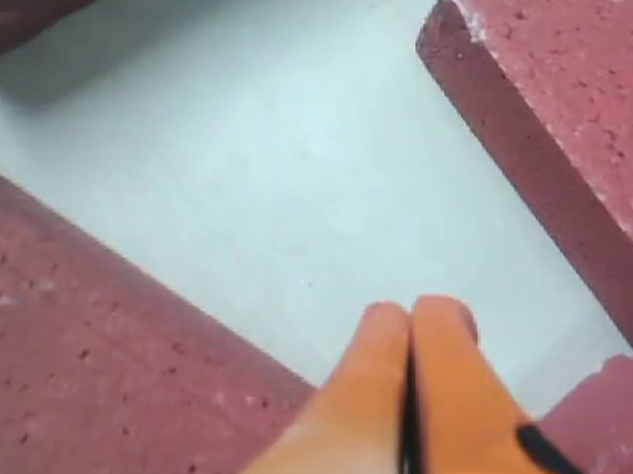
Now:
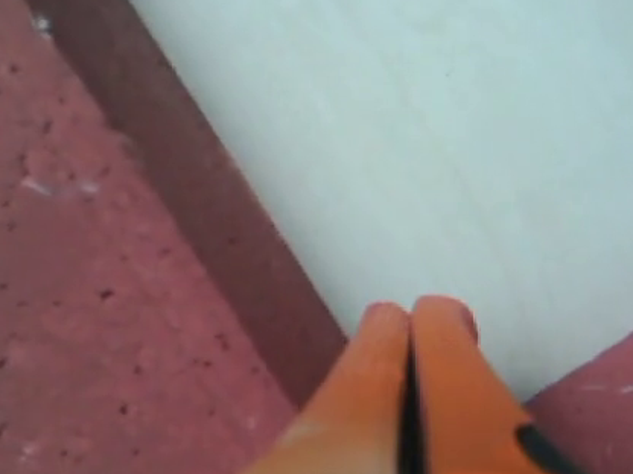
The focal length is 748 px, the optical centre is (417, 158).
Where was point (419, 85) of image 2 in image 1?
[290, 295]
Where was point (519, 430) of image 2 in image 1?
on the gripper
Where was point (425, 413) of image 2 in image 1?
on the gripper
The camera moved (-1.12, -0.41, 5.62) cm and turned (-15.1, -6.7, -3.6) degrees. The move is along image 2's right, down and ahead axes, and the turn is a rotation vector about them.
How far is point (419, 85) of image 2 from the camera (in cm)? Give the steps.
Match in image 1: (290, 295)
Lens distortion: small
Without the rotation = (290, 295) rotated by (15.1, 6.7, 3.6) degrees = (378, 90)
Shift in x = 378 - 419 = -41 px
Pixels from centre = 378 - 417 = -39 px
Depth = (focal length * move right - pixels from centre * move ahead) / shift = (748 * (-1.12) - (-39) * 5.62) / (-41) = (-837.76 - (-219.18)) / (-41) = -618.58 / (-41) = 15.1 cm
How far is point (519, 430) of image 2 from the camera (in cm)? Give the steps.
Match in image 1: it moves with the camera, so can't triangulate
Depth: about 8.0 cm
